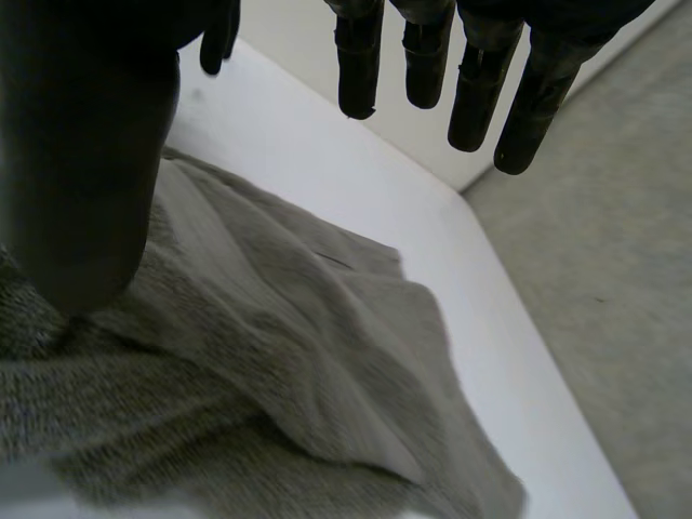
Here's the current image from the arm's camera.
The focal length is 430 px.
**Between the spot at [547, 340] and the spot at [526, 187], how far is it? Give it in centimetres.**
29 centimetres.

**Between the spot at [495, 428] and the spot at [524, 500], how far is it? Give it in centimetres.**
6 centimetres.

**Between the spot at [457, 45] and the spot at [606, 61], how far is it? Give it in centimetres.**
27 centimetres.

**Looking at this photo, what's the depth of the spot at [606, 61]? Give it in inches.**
29 inches.

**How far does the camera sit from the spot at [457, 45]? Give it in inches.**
27 inches.

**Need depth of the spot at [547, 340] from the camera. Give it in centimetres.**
65 centimetres.

